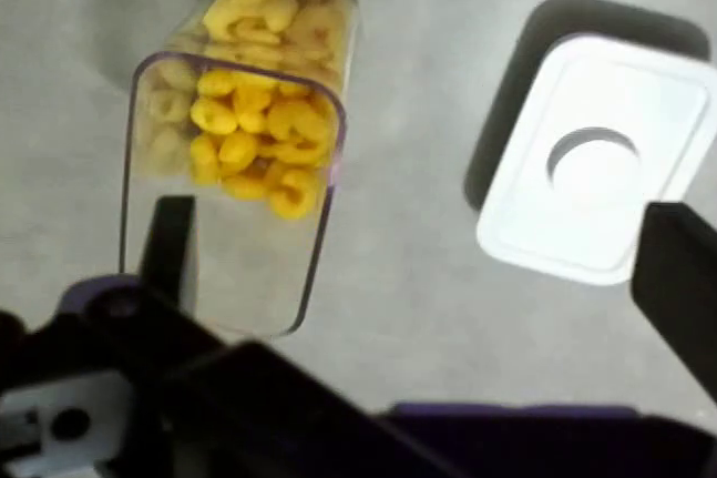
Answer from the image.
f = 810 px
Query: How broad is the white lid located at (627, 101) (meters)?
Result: Probably around 0.108 m.
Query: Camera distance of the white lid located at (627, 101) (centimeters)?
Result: That's 46.6 cm.
